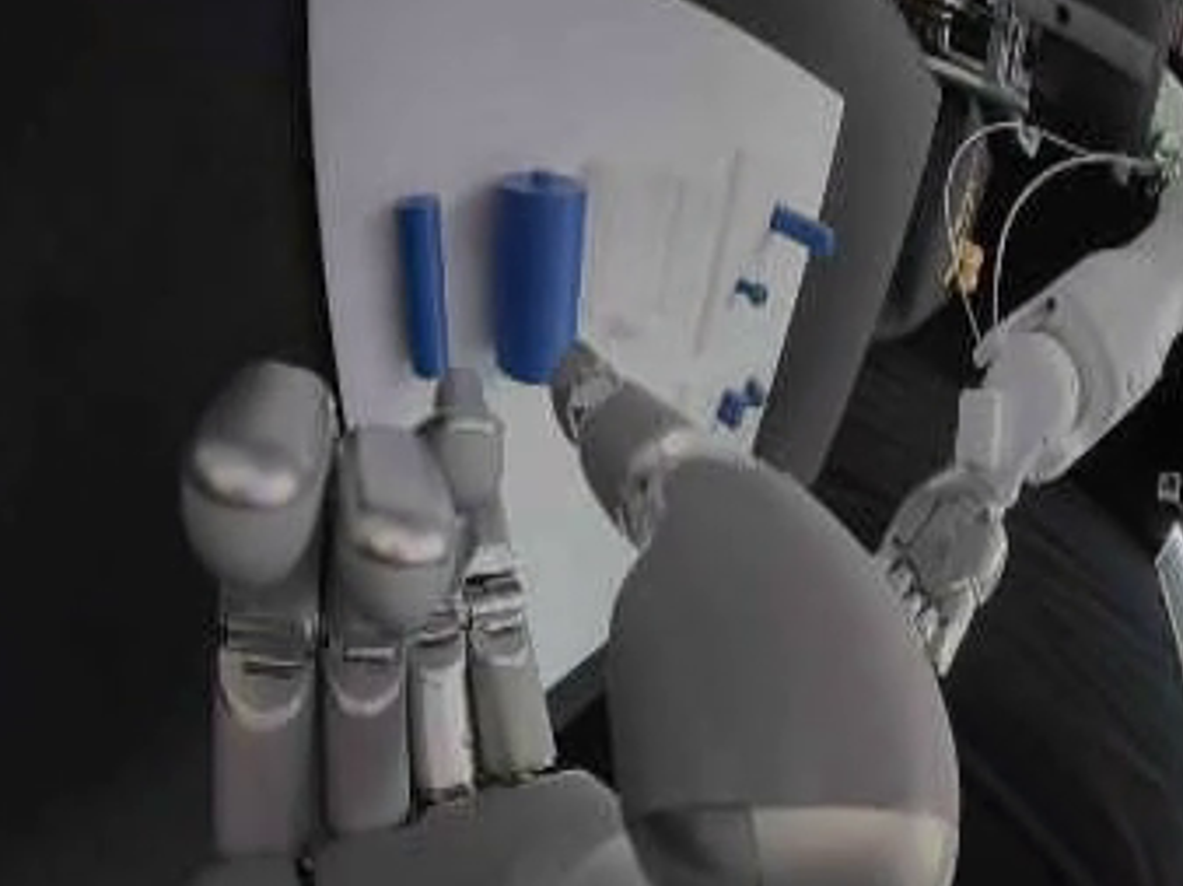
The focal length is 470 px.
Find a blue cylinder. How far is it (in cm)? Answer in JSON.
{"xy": [540, 218], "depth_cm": 15.2}
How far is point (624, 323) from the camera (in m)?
0.239
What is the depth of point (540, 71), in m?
0.147
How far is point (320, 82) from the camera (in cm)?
10.7
